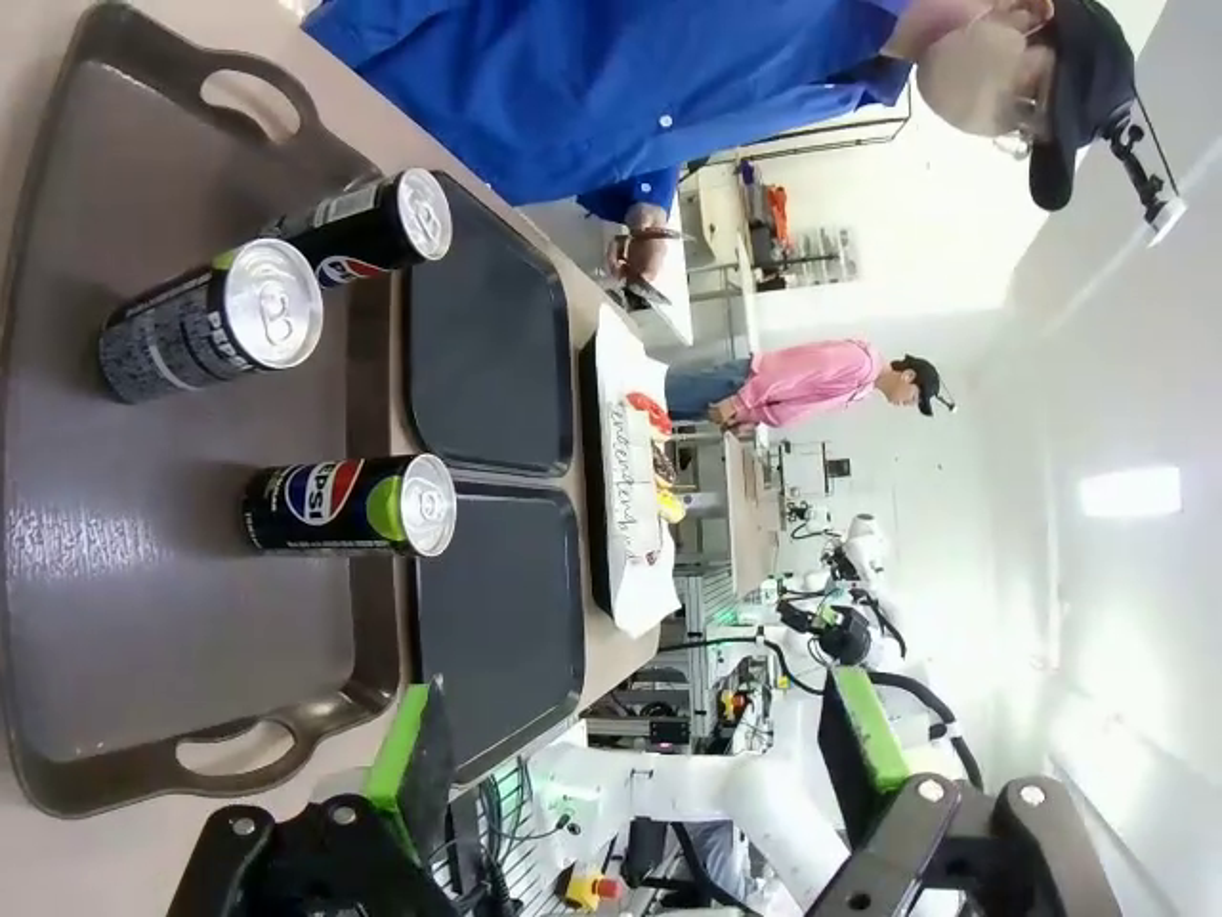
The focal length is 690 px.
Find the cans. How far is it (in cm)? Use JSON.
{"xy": [344, 509], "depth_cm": 32.0}
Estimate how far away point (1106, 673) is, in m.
2.443
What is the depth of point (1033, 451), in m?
3.247
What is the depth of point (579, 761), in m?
1.064
